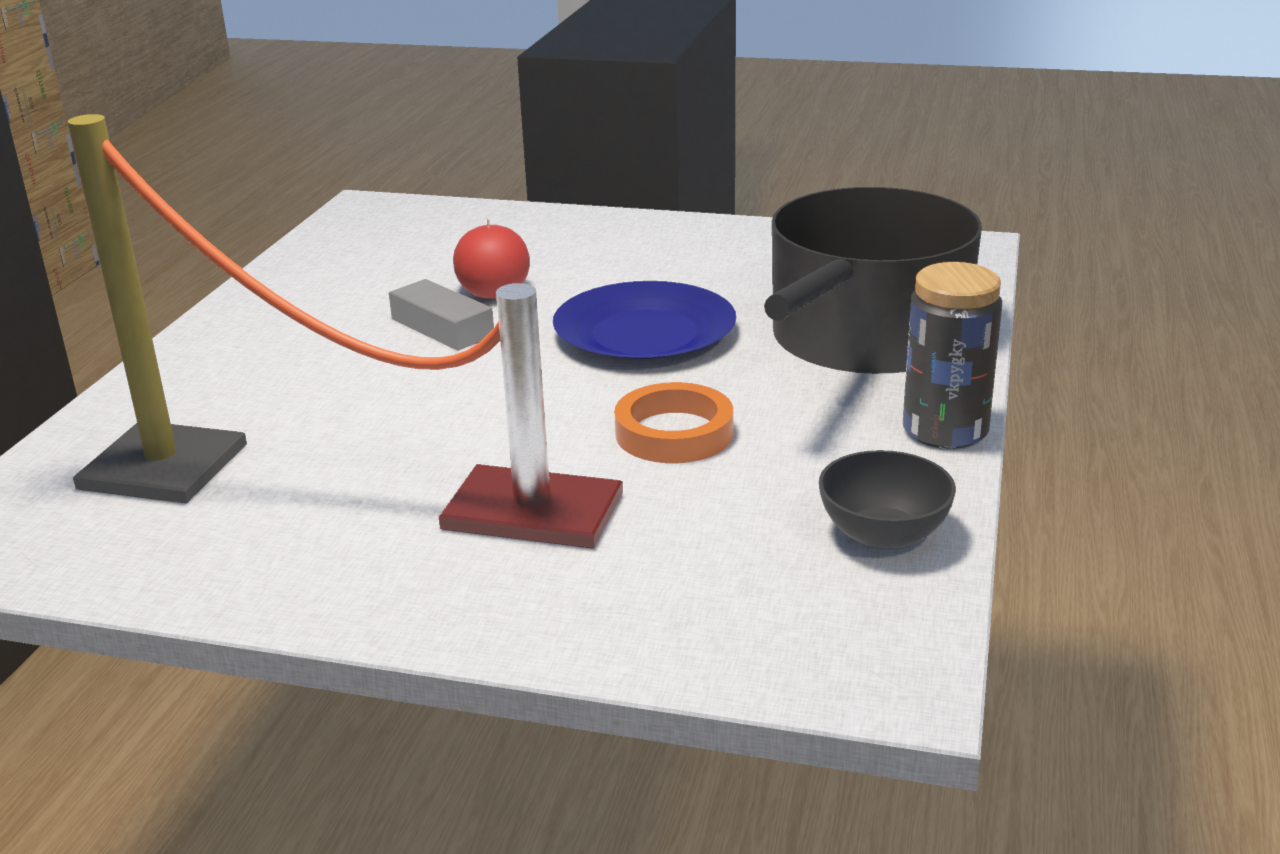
Based on this photo, what's the distance between the block at <441, 314> and the bowl at <886, 496> in metres? A rough figure will do.
Answer: ~0.5 meters
Range to the plate at <644, 319> in metres? A rough figure will do.
Answer: ~1.4 meters
Compute the depth of the point at <982, 304> in camera coordinates. Use metres. A rough figure will do.
Answer: ~1.1 meters
distance camera the jar at <952, 354>
Use metres. A rough figure will do.
Answer: ~1.2 meters
The point at <844, 419> is how far from the camera in metres? A rough figure will do.
Answer: ~1.3 meters
If I'm looking through this camera, how far away is the bowl at <886, 496> in metres? A rough figure will do.
Answer: ~1.1 meters
